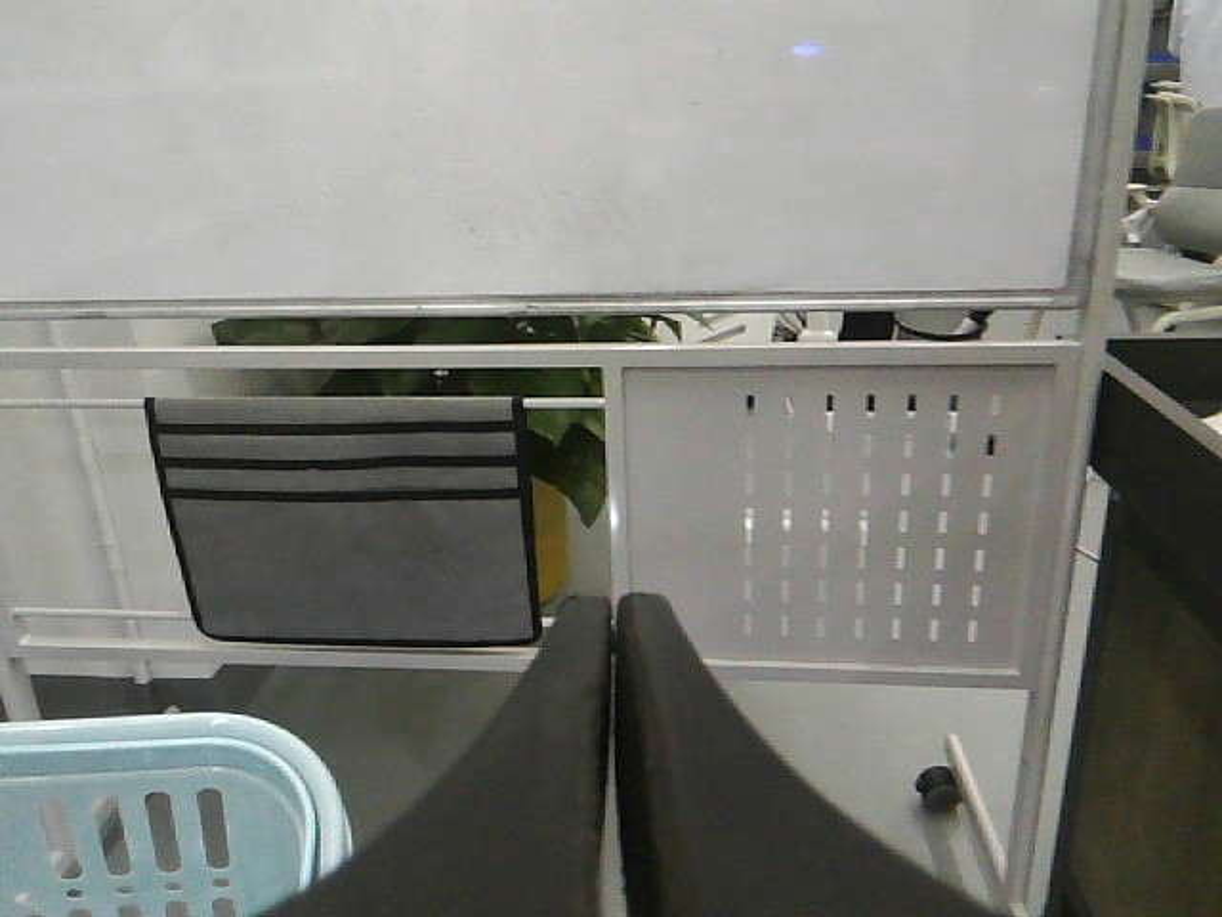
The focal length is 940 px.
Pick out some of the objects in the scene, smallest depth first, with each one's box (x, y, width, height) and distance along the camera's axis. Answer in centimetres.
1. light blue plastic basket: [0, 714, 351, 203]; 36.9 cm
2. whiteboard: [0, 0, 1106, 302]; 90.5 cm
3. white metal pegboard: [624, 363, 438, 315]; 96.8 cm
4. black round knob: [915, 766, 47, 48]; 134.7 cm

